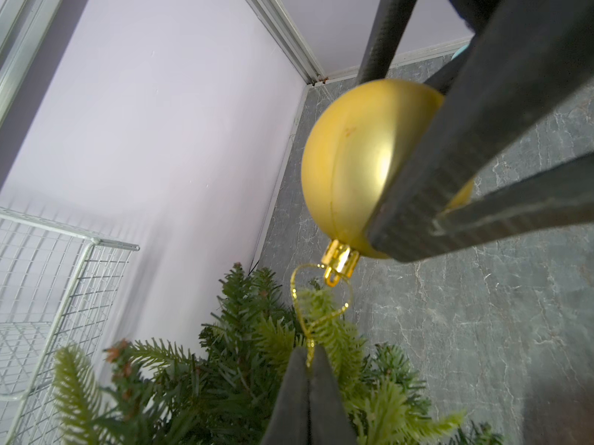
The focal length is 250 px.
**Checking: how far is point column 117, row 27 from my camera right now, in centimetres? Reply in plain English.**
The distance from the camera to point column 117, row 27 is 32.9 centimetres.

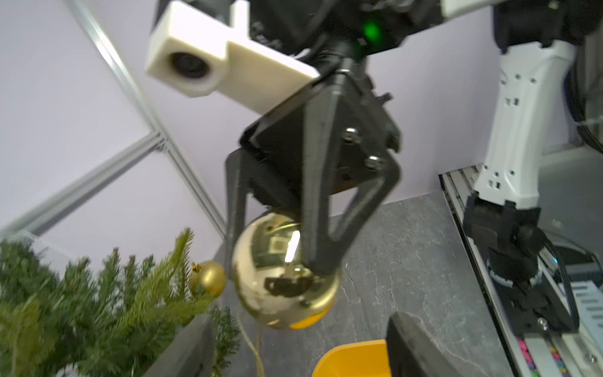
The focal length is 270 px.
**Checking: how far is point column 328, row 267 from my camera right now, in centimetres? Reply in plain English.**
The distance from the camera to point column 328, row 267 is 12.7 centimetres.

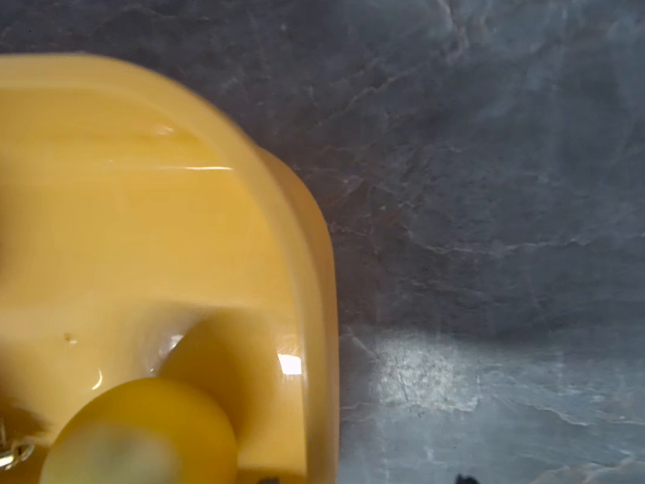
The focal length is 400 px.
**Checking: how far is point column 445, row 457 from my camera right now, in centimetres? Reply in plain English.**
The distance from the camera to point column 445, row 457 is 14.6 centimetres.

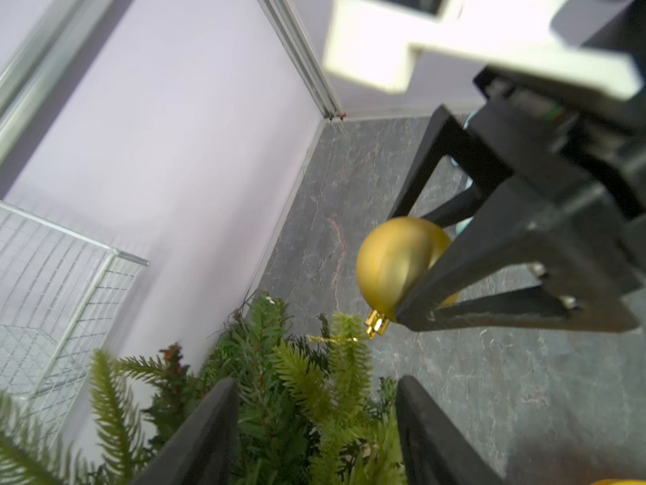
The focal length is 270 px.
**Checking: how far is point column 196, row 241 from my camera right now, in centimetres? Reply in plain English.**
The distance from the camera to point column 196, row 241 is 45.6 centimetres.

